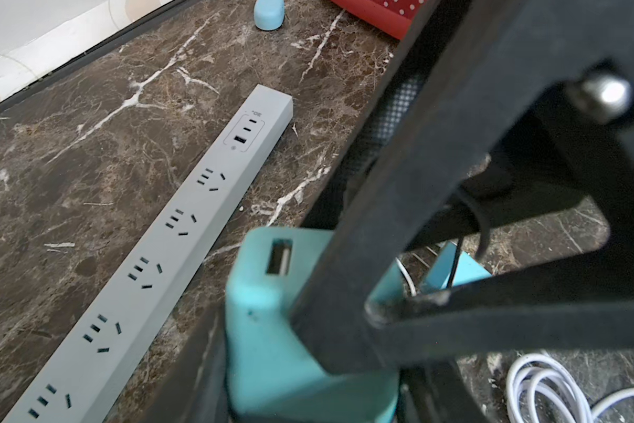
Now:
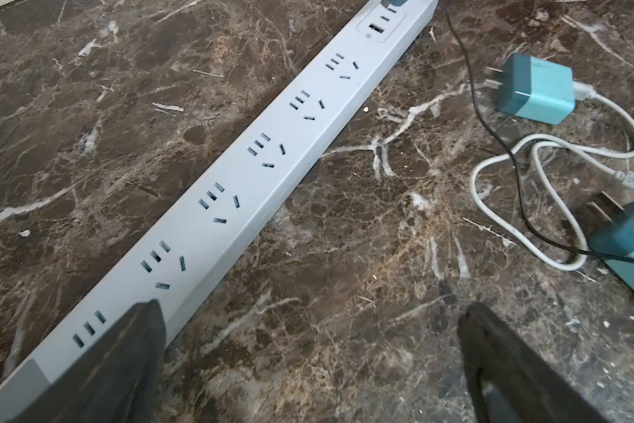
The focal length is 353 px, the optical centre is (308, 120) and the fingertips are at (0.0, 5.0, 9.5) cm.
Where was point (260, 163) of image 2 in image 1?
[139, 286]
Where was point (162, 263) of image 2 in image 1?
[49, 406]
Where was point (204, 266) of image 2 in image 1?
[89, 398]
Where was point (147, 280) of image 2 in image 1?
out of view
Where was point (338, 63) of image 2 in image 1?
[207, 178]
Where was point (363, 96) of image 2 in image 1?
[236, 199]
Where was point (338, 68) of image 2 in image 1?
[208, 181]
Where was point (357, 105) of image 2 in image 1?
[231, 208]
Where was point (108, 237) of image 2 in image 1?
[1, 391]
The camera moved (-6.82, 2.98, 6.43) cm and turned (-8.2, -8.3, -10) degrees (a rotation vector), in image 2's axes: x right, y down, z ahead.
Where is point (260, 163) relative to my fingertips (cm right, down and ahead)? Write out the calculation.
Same point in image 1: (139, 286)
Lens distortion: small
Without the rotation = (139, 286) rotated by (8.2, 8.3, 10) degrees = (185, 197)
Parallax in x = 185 - 260 = -75 px
Pixels from centre = 185 - 308 = -123 px
Depth = (focal length * move right - pixels from centre * move ahead) / parallax = (353 * (-6.82) - (-123) * 6.43) / (-75) = (-2407.46 - (-790.89)) / (-75) = -1616.57 / (-75) = 21.6 cm
Right of the camera = (x - centre x) * depth / focal length = (260 - 308) * 21.6 / 353 = -2.9 cm
Down from the camera = (y - centre y) * depth / focal length = (163 - 120) * 21.6 / 353 = 2.6 cm
Offset = (right, down, depth) - fingertips = (-2.9, 2.6, 21.6) - (0.0, 5.0, 9.5) = (-2.9, -2.4, 12.1) cm
If I closed now, would that point be between the fingertips? no
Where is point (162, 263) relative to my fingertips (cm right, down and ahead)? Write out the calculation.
Same point in image 1: (49, 406)
Lens distortion: small
Without the rotation = (49, 406) rotated by (8.2, 8.3, 10) degrees = (105, 275)
Parallax in x = 105 - 162 = -57 px
Pixels from centre = 105 - 308 = -203 px
Depth = (focal length * move right - pixels from centre * move ahead) / parallax = (353 * (-6.82) - (-203) * 6.43) / (-57) = (-2407.46 - (-1305.29)) / (-57) = -1102.17 / (-57) = 19.3 cm
Right of the camera ≈ -8.0 cm
Down from the camera ≈ 7.3 cm
Offset = (right, down, depth) - fingertips = (-8.0, 7.3, 19.3) - (0.0, 5.0, 9.5) = (-8.0, 2.3, 9.8) cm
If I closed now, would that point be between the fingertips? no
